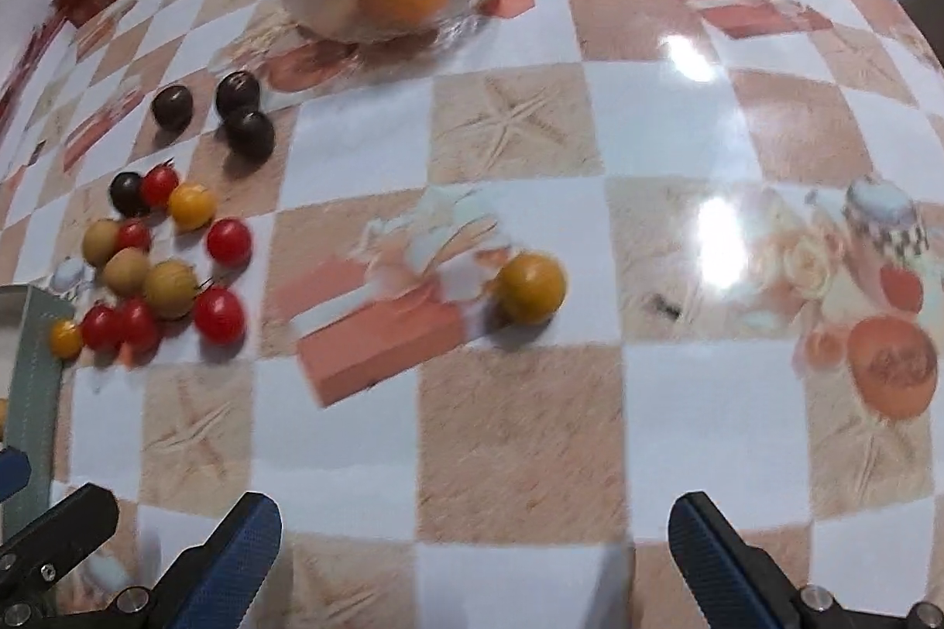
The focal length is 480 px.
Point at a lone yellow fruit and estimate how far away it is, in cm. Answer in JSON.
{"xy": [531, 288], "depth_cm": 13.9}
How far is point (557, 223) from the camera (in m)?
0.16
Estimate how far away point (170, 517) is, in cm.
16.4
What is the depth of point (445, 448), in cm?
15.2
